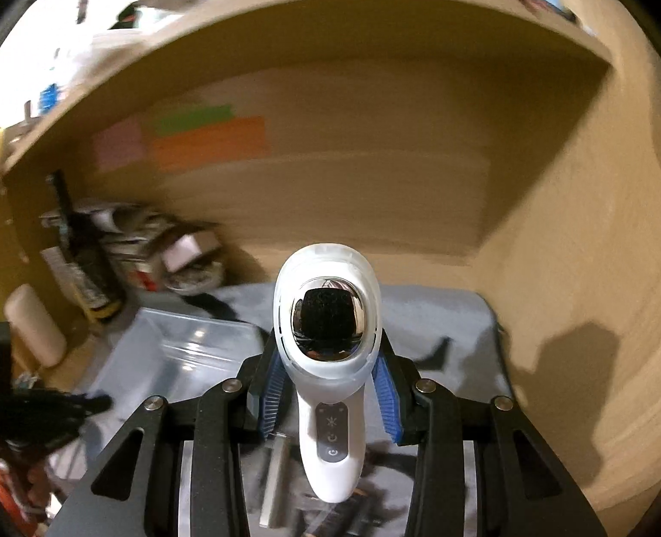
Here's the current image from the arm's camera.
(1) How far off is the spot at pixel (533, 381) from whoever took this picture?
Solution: Approximately 0.195 m.
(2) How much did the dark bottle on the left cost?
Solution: Can't tell from the photo.
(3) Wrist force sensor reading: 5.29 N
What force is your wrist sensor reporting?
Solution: My wrist force sensor reports 5.29 N.
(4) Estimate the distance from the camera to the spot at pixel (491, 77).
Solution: It's 0.233 m away.
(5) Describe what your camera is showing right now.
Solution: My black gripper is around a white handheld device with a shiny oval head, in front of a wooden shelf area with a clear plastic container, a dark bottle, coloured sticky notes and other items.
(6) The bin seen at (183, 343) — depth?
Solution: Its depth is about 0.294 m.
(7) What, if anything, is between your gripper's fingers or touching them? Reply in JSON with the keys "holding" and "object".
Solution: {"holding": true, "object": "white handheld device with a shiny oval head"}
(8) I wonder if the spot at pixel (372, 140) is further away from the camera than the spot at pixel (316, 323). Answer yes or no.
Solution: Yes
